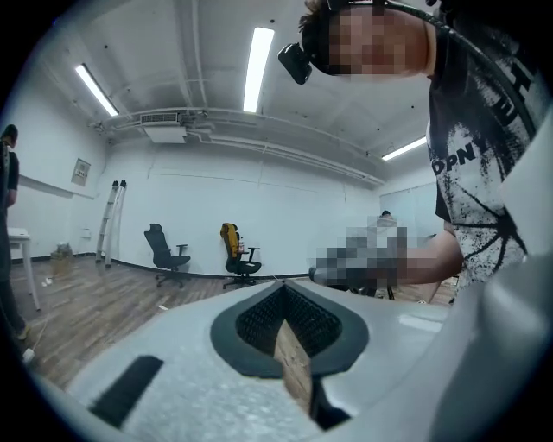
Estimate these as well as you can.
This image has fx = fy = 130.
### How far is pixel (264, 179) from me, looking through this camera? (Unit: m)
The camera is 2.98 m from pixel (264, 179).

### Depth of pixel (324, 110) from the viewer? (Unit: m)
The depth is 2.11 m.

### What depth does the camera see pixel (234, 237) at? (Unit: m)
Looks like 2.40 m.

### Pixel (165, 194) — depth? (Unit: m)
The depth is 2.35 m.

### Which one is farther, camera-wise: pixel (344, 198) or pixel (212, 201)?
Farther: pixel (344, 198)

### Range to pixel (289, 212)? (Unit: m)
I'd say 3.04 m.

